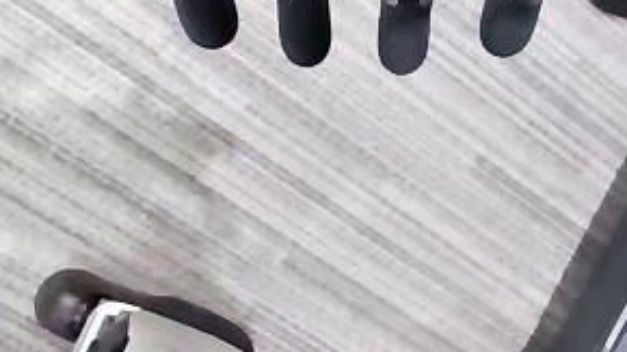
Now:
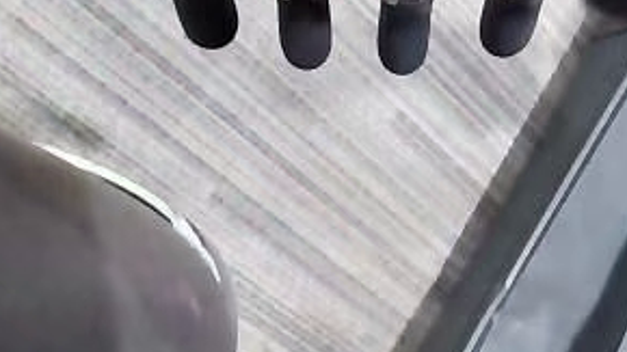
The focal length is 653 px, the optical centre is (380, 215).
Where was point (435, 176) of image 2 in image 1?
[525, 220]
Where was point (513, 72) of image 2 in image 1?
[610, 98]
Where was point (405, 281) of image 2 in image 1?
[498, 337]
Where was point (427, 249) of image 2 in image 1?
[521, 300]
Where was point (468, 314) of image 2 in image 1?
out of view
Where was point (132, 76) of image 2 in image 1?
[199, 152]
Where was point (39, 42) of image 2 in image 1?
[111, 130]
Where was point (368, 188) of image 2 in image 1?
[450, 240]
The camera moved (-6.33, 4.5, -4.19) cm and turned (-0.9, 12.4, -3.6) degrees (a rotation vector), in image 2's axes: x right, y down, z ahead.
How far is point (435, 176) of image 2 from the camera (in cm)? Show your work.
Same point in image 1: (525, 220)
Lens distortion: small
With the camera's turn undone = (525, 220) rotated by (0.9, -12.4, 3.6) degrees = (381, 214)
Disparity in x = 381 - 435 = -54 px
Pixels from centre = 381 - 380 = 1 px
Depth = (focal length * move right - pixels from centre * move ahead) / disparity = (653 * (-6.33) - 1 * (-4.19)) / (-54) = (-4133.49 - (-4.19)) / (-54) = -4129.3 / (-54) = 76.5 cm
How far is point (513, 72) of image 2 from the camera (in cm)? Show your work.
Same point in image 1: (610, 98)
Lens distortion: small
With the camera's turn undone = (610, 98) rotated by (0.9, -12.4, 3.6) degrees = (467, 103)
Disparity in x = 467 - 513 = -46 px
Pixels from centre = 467 - 380 = 87 px
Depth = (focal length * move right - pixels from centre * move ahead) / disparity = (653 * (-6.33) - 87 * (-4.19)) / (-46) = (-4133.49 - (-364.53)) / (-46) = -3768.96 / (-46) = 81.9 cm
